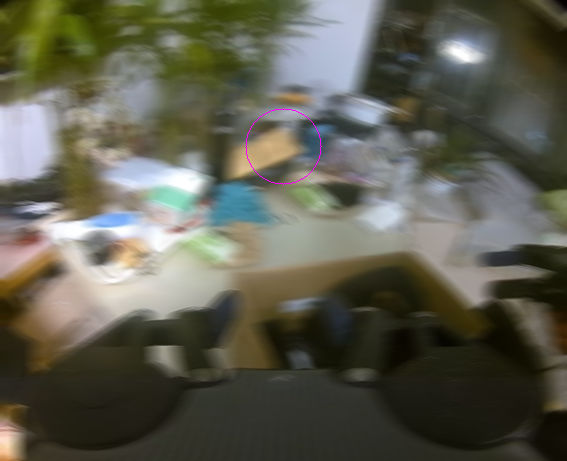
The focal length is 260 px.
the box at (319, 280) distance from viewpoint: 0.30 m
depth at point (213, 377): 0.06 m
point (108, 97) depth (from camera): 0.26 m
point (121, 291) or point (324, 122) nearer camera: Point (121, 291)
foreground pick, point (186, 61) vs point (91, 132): Point (91, 132)
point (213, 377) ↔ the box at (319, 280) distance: 0.25 m
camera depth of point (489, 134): 1.54 m
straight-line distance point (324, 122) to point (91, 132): 0.91 m
